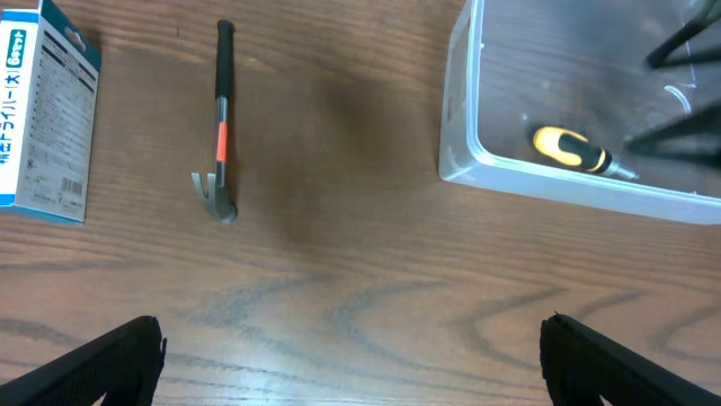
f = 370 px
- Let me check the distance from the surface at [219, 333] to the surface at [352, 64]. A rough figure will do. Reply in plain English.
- The distance is about 27 cm.
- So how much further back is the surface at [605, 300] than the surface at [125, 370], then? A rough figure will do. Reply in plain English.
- It's 27 cm deeper.
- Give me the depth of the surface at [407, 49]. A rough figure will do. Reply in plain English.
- The camera is 37 cm from the surface at [407, 49].
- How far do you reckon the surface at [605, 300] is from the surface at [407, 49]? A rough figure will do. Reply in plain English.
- They're about 31 cm apart.
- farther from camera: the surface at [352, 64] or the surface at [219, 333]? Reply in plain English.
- The farther one is the surface at [352, 64].
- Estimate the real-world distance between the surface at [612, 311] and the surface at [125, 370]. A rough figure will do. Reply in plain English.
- My estimate is 40 cm.
